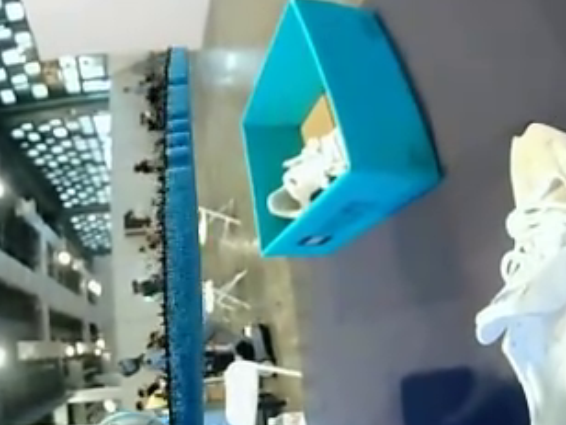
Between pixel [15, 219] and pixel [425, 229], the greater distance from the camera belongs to pixel [15, 219].
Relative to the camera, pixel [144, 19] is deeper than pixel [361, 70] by 4.8 metres.
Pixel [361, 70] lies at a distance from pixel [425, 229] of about 0.2 metres.
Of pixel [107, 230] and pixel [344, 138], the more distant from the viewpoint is pixel [107, 230].
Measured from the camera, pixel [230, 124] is 4.7 metres away.
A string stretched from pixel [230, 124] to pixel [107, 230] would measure 4.1 metres.
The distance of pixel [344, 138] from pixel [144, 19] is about 6.1 metres.
